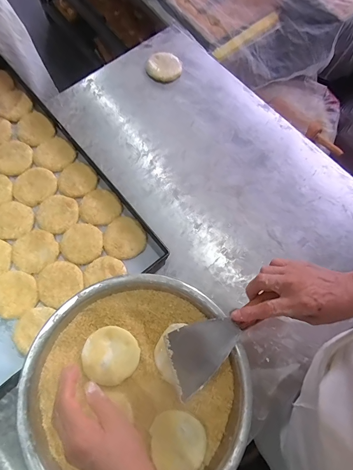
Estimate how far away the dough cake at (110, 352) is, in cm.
47.0
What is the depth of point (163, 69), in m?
0.739
